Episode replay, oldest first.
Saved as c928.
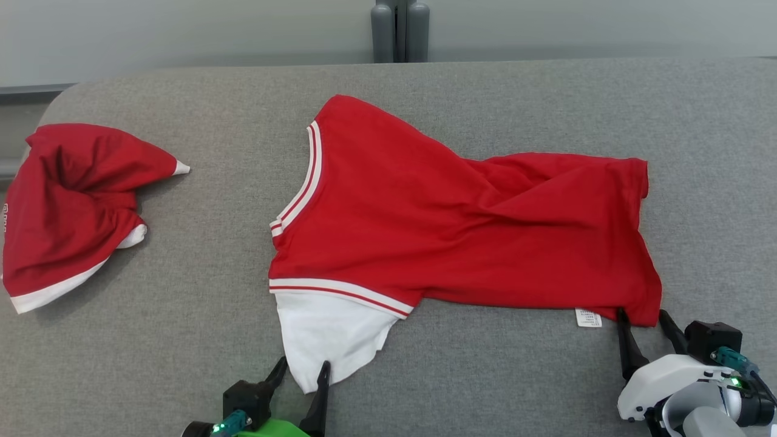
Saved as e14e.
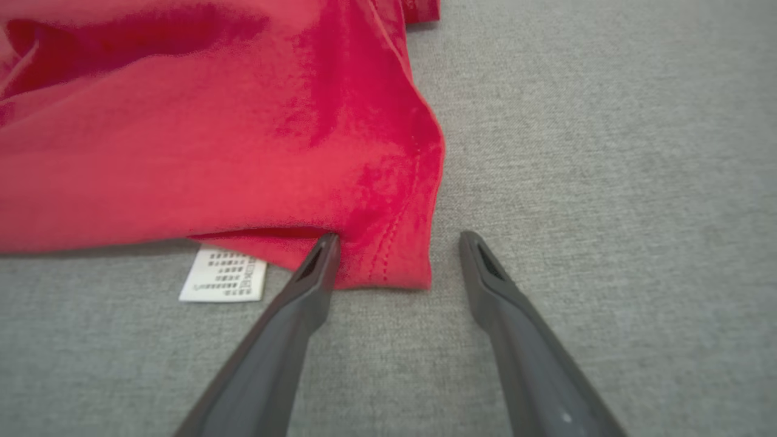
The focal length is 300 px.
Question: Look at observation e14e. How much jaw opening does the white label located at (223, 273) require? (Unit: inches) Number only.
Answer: 0.7

